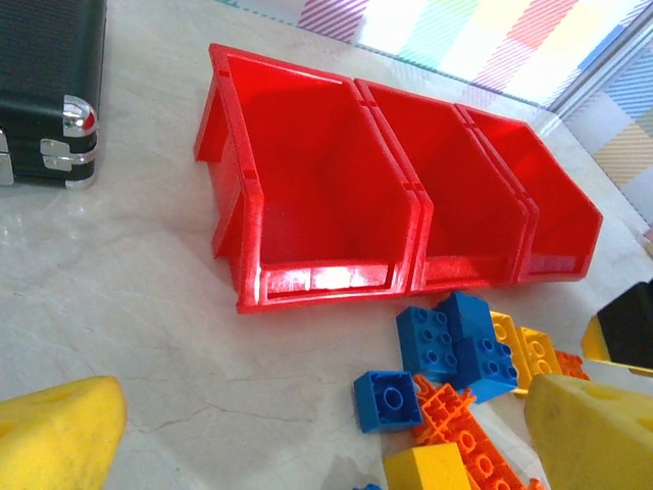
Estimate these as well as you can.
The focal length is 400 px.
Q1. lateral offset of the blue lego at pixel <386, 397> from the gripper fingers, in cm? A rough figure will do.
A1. Looks like 4 cm right.

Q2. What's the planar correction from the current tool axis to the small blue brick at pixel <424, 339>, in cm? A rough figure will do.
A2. Shift 7 cm right and 11 cm down.

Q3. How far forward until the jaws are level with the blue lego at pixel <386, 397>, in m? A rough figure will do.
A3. 0.11 m from the fingertips.

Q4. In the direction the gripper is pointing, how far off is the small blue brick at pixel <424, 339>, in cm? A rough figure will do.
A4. Roughly 15 cm ahead of the tips.

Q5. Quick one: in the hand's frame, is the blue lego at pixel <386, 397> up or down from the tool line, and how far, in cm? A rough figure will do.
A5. The gripper should go 12 cm down.

